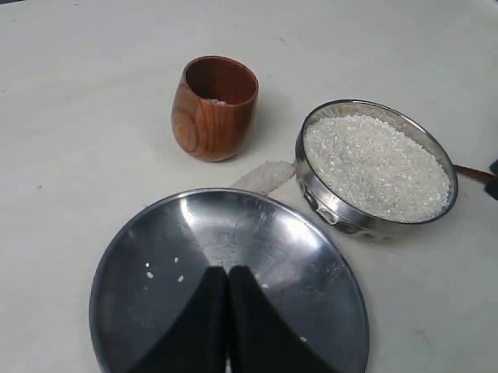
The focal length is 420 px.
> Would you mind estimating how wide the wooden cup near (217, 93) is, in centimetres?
Somewhere near 6.8 centimetres.
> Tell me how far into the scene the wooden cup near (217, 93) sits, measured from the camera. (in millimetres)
Estimated at 410 millimetres.
